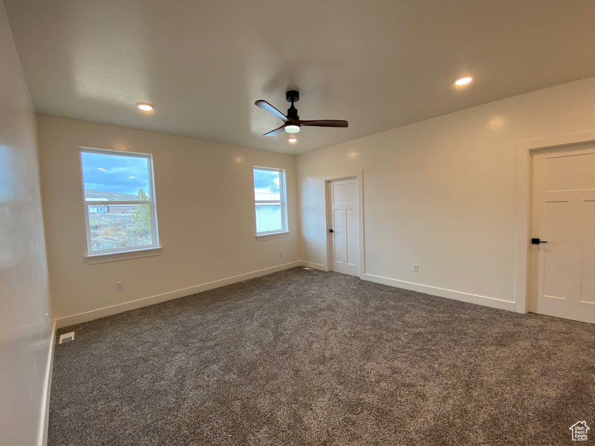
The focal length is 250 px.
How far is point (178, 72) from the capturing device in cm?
215

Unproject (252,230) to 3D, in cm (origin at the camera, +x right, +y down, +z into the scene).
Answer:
(-89, 14, 485)

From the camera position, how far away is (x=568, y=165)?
2.66m

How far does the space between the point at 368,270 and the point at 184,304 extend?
303 cm

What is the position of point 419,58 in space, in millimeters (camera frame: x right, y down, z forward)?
(1026, -1377, 2059)

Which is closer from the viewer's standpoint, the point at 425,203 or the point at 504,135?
the point at 504,135

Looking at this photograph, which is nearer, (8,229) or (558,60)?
(8,229)

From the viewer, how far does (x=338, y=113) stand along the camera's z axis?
10.4ft

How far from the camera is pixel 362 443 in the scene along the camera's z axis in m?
1.40

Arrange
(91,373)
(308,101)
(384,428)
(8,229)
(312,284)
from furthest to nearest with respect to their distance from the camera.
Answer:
1. (312,284)
2. (308,101)
3. (91,373)
4. (384,428)
5. (8,229)

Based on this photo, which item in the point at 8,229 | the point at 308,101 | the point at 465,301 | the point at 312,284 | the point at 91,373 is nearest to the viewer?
the point at 8,229

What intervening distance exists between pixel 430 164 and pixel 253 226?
322 centimetres

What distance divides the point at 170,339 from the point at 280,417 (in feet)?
5.32

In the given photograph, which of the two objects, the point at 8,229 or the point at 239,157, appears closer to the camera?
the point at 8,229

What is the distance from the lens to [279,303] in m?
3.48

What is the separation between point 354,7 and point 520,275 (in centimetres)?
330

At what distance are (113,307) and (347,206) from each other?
4020 mm

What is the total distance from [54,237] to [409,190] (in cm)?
476

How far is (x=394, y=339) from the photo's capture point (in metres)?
2.47

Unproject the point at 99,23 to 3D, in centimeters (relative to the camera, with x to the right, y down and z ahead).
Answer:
(-127, -128, 157)

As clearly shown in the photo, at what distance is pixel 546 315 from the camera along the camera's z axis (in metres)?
2.86

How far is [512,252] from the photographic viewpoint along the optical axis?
2.94 meters

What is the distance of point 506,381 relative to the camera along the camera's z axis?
6.05 ft
